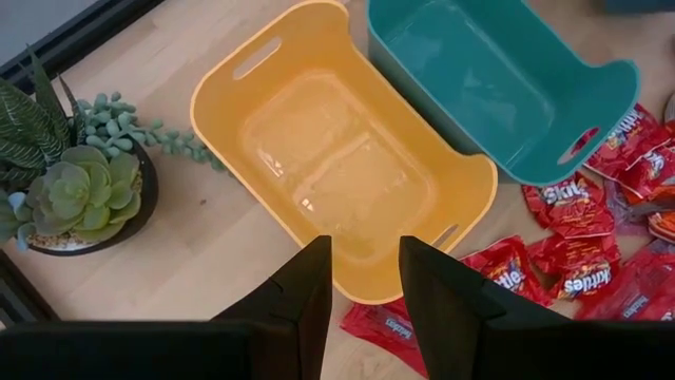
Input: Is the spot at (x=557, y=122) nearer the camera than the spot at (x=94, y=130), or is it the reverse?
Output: The spot at (x=94, y=130).
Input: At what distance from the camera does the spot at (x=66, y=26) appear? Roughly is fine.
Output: 30 cm.
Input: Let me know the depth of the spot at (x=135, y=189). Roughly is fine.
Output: 25 cm.
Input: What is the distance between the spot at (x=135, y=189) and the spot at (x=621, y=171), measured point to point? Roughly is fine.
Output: 42 cm.
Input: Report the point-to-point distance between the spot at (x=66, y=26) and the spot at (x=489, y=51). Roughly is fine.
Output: 39 cm.
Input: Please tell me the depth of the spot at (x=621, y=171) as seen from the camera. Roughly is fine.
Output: 32 cm.
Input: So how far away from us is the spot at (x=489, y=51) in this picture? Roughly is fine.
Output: 34 cm.
